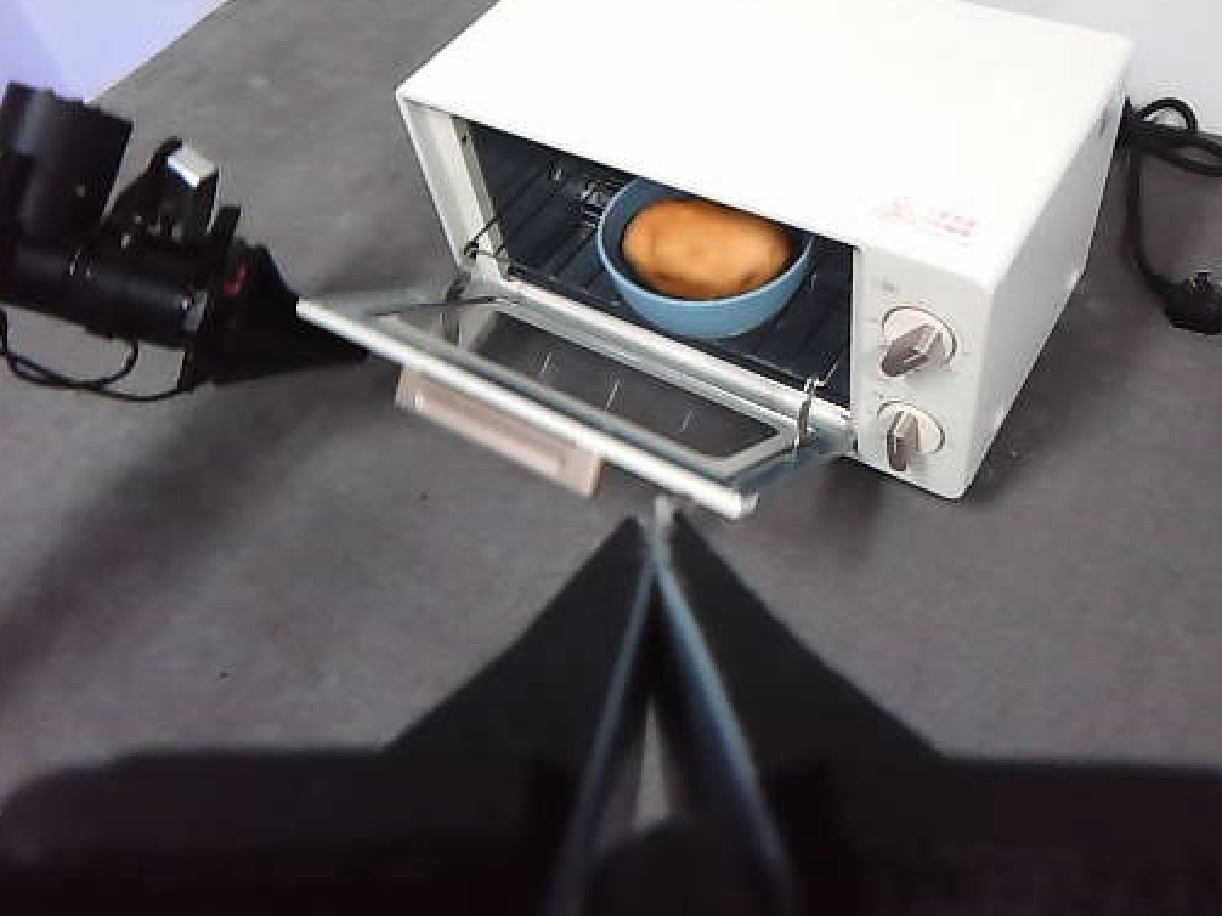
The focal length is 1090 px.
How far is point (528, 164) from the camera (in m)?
0.700
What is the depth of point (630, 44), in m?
0.633
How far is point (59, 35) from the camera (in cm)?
147.0
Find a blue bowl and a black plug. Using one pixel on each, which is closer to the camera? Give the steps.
Blue bowl: at (737, 314), depth ≈ 60.2 cm
Black plug: at (1196, 307), depth ≈ 71.0 cm
Depths: 60.2 < 71.0
Closer: blue bowl
